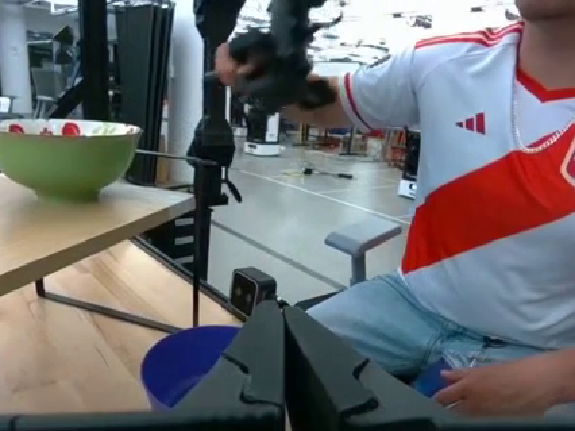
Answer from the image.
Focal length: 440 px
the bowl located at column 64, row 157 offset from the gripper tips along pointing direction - 9.3 inches
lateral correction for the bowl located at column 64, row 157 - Left
